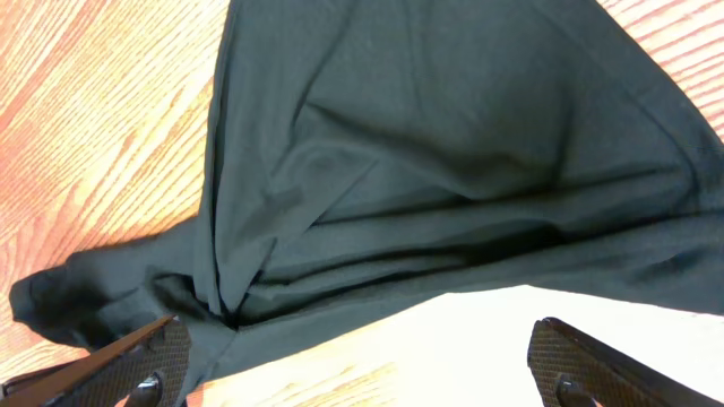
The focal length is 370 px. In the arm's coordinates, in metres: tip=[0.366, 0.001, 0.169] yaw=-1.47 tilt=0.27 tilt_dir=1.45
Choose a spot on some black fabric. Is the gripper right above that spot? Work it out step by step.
Black fabric: at (460, 148)
Going straight down, the gripper lands at: (425, 167)
Offset right in the picture ≈ 0.021 m
Offset up in the picture ≈ 0.012 m
Picture right, in the arm's axes = (cos(yaw), sin(yaw)) = (cos(-1.47), sin(-1.47)) = (0.101, -0.995)
Picture up, in the arm's axes = (-sin(yaw), cos(yaw)) = (0.995, 0.101)
Move = offset right * picture right + offset up * picture up = 0.021 * (0.101, -0.995) + 0.012 * (0.995, 0.101) = (0.014, -0.020) m
New position = tip + move = (0.366, 0.001) + (0.014, -0.020) = (0.380, -0.019) m
Length of the move = sqrt(0.014^2 + (-0.020)^2) = 0.024 m
Lined up (within 0.02 m)? 0.024 >= 0.02, so no
